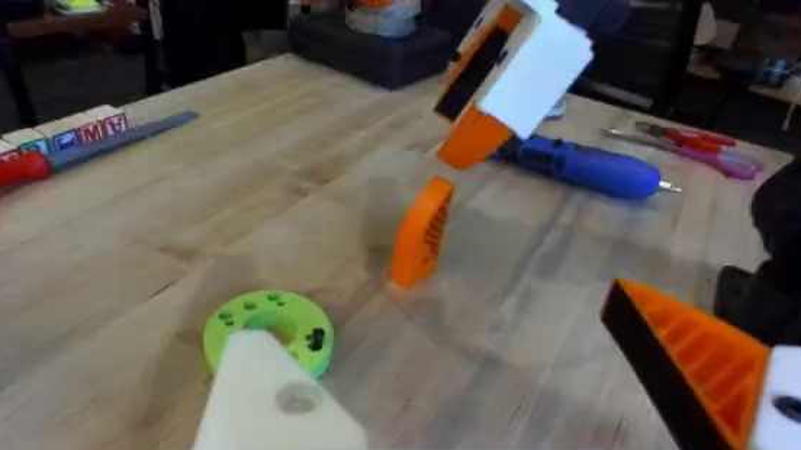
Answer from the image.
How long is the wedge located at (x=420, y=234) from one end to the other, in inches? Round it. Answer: 4 inches.
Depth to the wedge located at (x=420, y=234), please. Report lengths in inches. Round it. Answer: 16 inches.
